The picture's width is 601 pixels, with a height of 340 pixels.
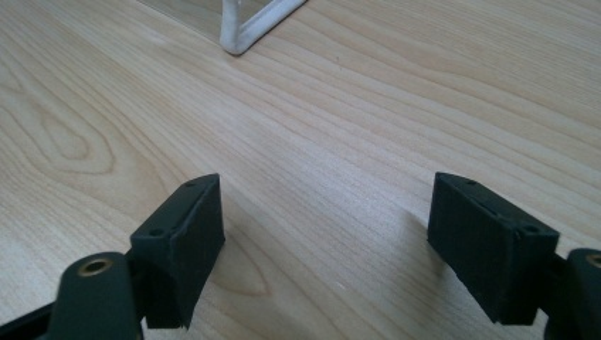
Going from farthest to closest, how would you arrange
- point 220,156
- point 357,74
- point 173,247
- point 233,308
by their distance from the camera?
point 357,74 → point 220,156 → point 233,308 → point 173,247

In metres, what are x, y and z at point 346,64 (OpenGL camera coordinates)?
(0.022, 0.051, -0.148)

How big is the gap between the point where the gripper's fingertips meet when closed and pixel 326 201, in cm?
0.5

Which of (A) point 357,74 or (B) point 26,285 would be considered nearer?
(B) point 26,285

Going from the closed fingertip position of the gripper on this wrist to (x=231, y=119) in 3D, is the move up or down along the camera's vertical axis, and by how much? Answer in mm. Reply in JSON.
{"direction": "up", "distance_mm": 28}

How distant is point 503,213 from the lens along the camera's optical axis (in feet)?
0.215

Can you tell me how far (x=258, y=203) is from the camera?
112 millimetres

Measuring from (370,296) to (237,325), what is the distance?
4.2 centimetres

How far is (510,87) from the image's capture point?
5.54 inches

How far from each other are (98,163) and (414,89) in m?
0.137

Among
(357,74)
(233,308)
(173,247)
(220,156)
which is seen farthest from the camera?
(357,74)

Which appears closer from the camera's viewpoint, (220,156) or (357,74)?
(220,156)

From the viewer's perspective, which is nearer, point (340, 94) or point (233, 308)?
point (233, 308)

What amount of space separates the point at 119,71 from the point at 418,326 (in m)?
0.162

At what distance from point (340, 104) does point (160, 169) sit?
0.259 ft

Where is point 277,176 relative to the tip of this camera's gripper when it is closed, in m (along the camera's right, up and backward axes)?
(-0.017, 0.004, -0.005)

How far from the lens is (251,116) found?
132mm

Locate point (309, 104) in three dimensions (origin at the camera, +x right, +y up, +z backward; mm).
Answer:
(4, 29, -135)

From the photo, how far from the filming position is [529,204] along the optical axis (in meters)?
0.112

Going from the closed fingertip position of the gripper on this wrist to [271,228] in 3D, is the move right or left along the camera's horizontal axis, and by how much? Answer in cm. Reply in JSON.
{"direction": "left", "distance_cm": 1.9}

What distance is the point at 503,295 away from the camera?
6.3 centimetres

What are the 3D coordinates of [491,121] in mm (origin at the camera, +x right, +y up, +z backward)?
(82, 21, -131)

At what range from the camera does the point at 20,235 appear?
0.106m

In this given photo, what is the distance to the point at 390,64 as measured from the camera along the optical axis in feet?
0.484

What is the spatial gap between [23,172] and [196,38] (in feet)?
0.312

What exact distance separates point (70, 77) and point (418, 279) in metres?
0.172

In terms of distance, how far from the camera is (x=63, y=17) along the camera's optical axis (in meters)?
0.166
